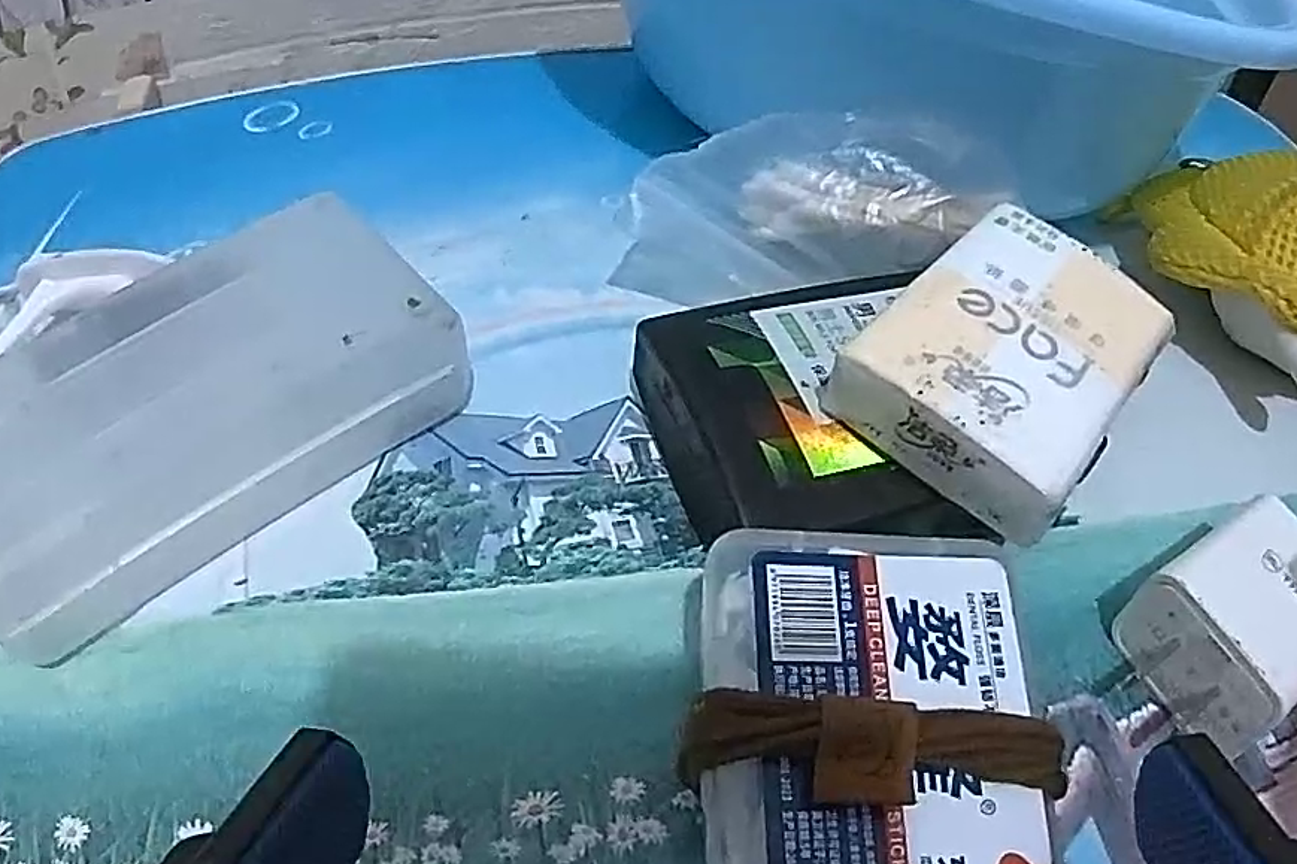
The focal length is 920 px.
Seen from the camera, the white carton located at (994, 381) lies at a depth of 15.9 centimeters.
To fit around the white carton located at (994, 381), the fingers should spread 4.6 centimeters.
